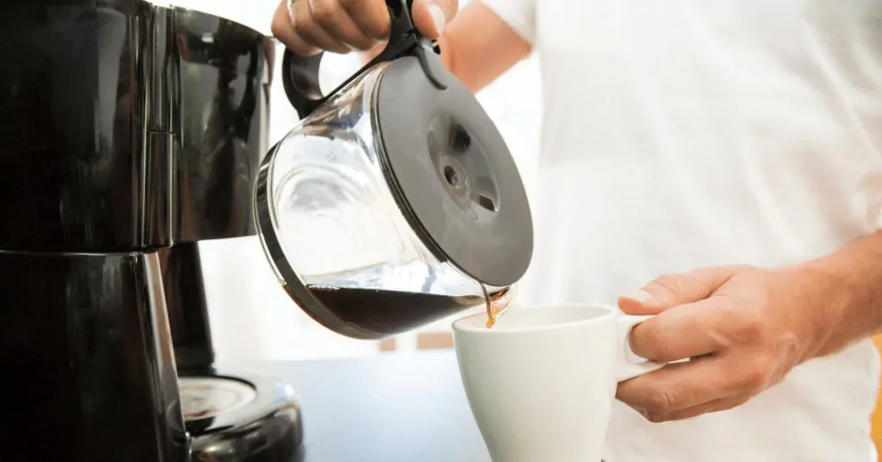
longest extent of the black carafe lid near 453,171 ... 0.125 m
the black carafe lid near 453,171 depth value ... 0.507 m
